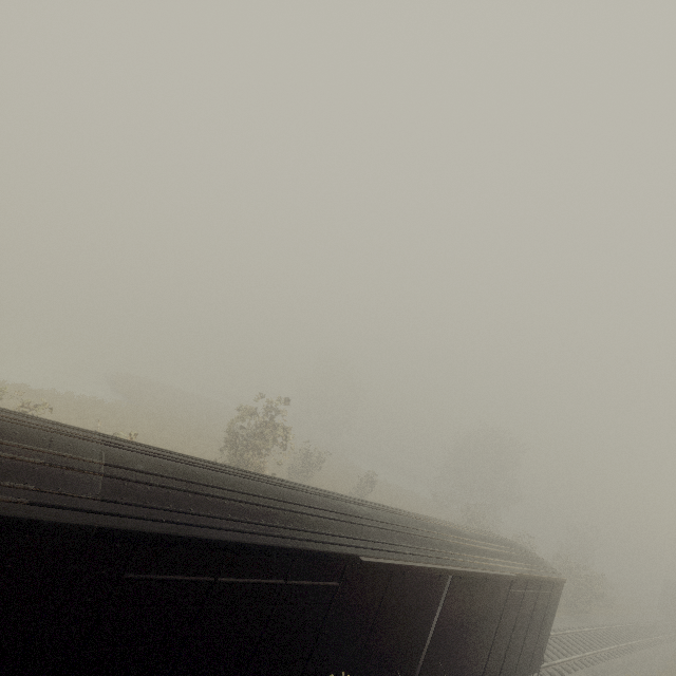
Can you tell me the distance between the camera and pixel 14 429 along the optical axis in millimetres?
4941

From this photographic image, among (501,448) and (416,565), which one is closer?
(416,565)

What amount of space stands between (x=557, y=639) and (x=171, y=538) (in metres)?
27.7

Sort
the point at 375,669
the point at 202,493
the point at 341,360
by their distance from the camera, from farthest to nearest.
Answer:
the point at 341,360, the point at 375,669, the point at 202,493

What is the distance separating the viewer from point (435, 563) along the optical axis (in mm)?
8383

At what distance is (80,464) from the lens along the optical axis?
4898 mm

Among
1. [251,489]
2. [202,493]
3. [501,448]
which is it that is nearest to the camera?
[202,493]

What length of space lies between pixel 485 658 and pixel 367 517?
6898 mm

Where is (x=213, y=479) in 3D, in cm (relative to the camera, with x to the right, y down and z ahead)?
(-241, 273, 655)

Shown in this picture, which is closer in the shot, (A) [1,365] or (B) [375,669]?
(B) [375,669]

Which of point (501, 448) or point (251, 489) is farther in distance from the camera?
point (501, 448)

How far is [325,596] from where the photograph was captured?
21.1 ft

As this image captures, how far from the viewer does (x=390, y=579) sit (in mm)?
7449

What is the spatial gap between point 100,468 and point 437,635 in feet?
30.4

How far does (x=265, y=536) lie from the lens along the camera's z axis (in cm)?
570

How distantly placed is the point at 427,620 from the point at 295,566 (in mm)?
4956

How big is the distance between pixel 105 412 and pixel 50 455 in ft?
80.2

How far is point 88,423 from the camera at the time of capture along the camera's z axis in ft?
72.0

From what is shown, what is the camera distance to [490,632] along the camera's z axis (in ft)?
34.9
